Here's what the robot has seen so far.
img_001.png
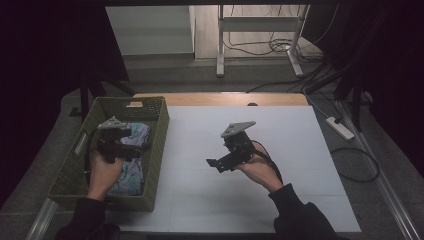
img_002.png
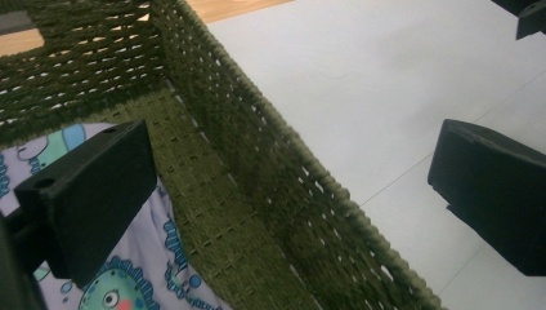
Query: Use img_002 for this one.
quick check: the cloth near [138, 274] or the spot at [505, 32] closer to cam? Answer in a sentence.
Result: Looking at the cloth near [138, 274] and the spot at [505, 32], what sits nearer the lens is the cloth near [138, 274].
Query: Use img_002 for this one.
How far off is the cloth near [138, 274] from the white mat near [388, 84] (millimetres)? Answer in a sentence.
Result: In the real scene, the white mat near [388, 84] and the cloth near [138, 274] are separated by 337 millimetres, point to point.
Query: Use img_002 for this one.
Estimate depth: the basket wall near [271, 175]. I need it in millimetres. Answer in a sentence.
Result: Along the camera's viewing axis, the basket wall near [271, 175] is 181 millimetres out.
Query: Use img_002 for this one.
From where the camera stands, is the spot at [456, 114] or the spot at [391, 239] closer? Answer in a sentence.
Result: In the depth comparison of the spot at [456, 114] and the spot at [391, 239], the closer one is the spot at [391, 239].
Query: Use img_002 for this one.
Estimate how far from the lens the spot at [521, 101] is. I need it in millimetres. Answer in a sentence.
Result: The spot at [521, 101] is at a depth of 379 millimetres.
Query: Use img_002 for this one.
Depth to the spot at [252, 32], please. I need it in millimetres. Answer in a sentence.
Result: From the lens, the spot at [252, 32] is about 371 millimetres away.
